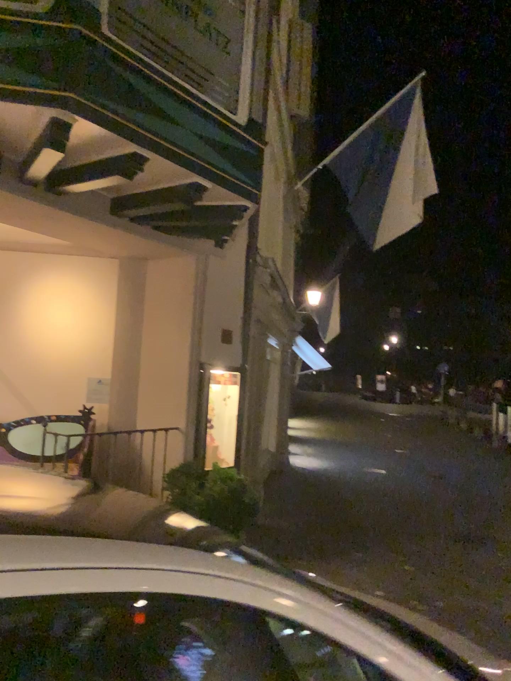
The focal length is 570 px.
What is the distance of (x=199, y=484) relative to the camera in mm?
4484

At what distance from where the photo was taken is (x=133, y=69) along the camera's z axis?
327cm

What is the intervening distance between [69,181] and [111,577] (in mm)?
3267

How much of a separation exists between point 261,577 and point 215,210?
11.7 feet

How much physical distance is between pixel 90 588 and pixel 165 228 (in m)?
3.99

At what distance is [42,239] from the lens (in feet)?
15.9

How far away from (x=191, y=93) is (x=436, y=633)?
3.30 meters

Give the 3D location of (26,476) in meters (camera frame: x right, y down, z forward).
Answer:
(-0.56, 0.35, 1.39)

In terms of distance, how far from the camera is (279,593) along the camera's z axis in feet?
3.47

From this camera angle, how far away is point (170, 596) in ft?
3.09

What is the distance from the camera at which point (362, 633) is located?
108 centimetres

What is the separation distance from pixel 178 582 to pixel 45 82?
9.17ft

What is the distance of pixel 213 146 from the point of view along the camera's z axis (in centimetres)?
389

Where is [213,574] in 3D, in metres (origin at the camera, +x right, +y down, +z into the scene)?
(-0.07, 0.43, 1.01)

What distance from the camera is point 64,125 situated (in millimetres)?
3059

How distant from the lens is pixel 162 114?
348 centimetres

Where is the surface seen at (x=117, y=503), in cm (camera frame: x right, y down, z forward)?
(-28, 35, 117)
